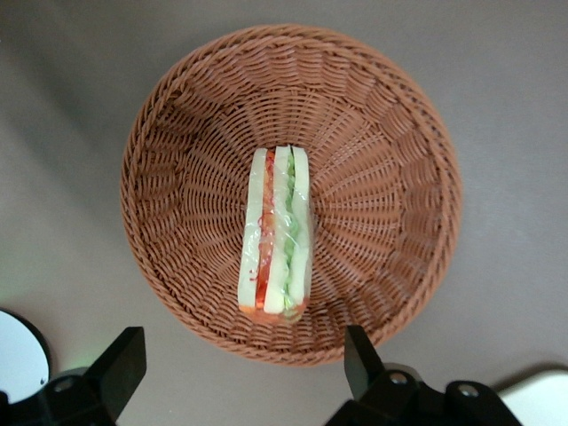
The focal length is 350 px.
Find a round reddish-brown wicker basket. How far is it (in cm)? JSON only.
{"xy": [177, 133], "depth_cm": 31.9}
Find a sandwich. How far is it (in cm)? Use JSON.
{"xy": [277, 232], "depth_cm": 25.2}
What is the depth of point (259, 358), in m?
0.331
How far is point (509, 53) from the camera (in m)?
0.280
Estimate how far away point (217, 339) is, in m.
0.330
